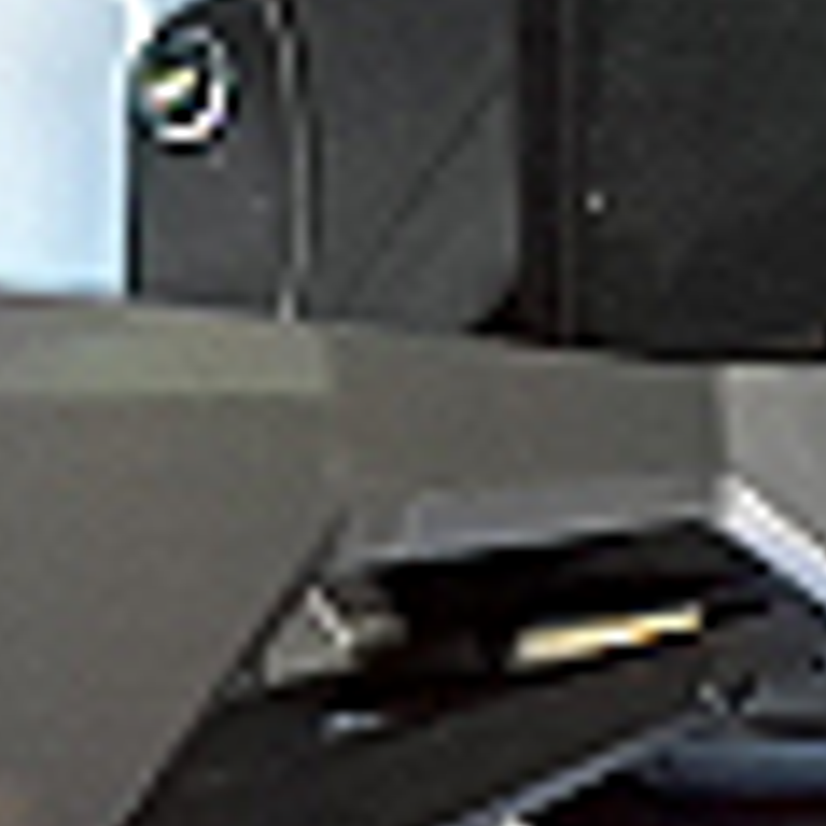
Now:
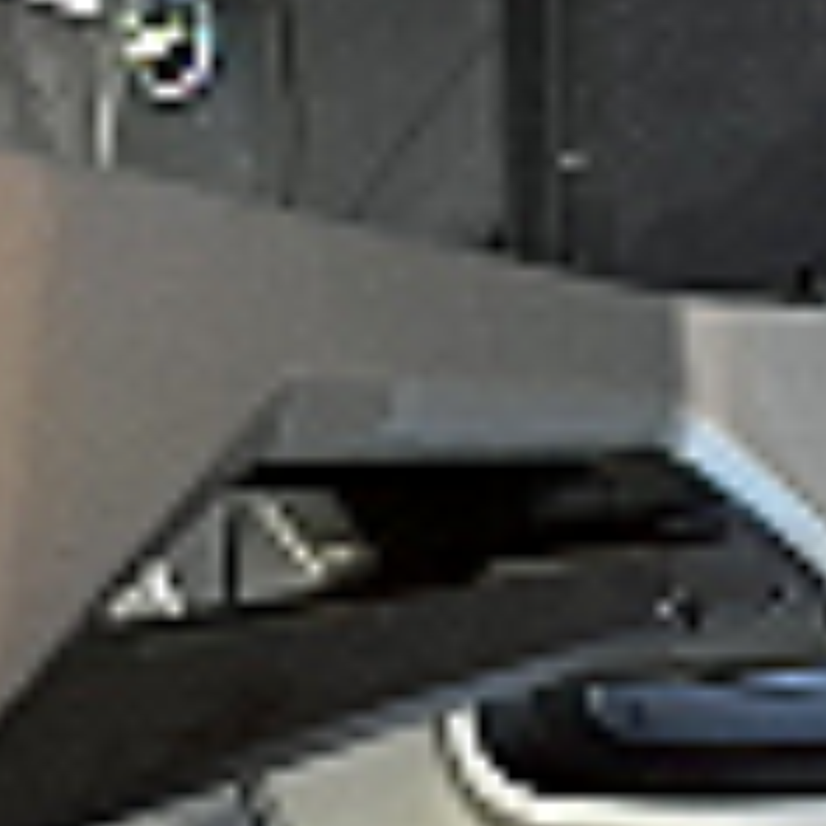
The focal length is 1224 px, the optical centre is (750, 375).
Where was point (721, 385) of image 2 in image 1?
[760, 453]
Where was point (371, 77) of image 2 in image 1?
[386, 120]
